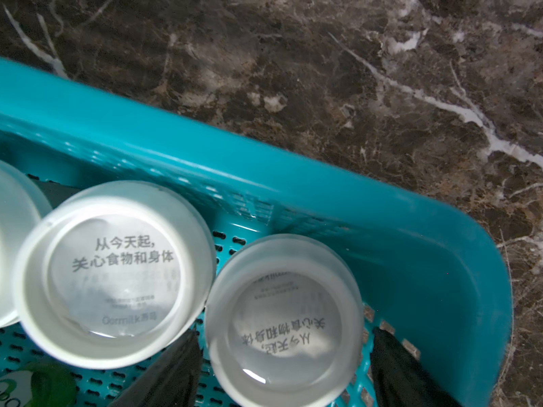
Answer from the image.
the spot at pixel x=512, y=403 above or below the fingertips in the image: below
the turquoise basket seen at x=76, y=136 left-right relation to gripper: left
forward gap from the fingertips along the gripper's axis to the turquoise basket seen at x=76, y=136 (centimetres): 0.9
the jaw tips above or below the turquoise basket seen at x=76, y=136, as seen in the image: below
